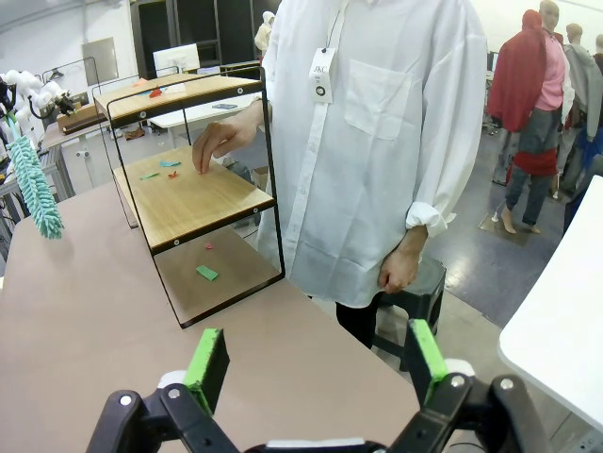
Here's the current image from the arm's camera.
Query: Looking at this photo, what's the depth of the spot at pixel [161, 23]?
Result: The depth of the spot at pixel [161, 23] is 4948mm.
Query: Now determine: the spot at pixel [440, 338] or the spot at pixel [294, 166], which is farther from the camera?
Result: Of the spot at pixel [440, 338] and the spot at pixel [294, 166], the more distant from the viewpoint is the spot at pixel [440, 338].
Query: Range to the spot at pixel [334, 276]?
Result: Looking through the camera, the spot at pixel [334, 276] is about 712mm away.
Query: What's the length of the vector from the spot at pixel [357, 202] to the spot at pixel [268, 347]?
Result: The segment joining the spot at pixel [357, 202] and the spot at pixel [268, 347] has a length of 293mm.
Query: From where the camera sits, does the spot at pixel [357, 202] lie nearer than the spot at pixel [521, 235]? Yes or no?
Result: Yes.
